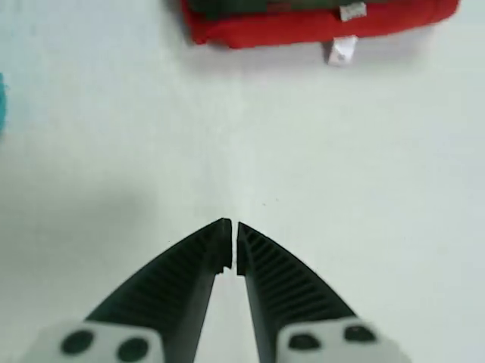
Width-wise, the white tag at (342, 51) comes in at 1.3 cm.
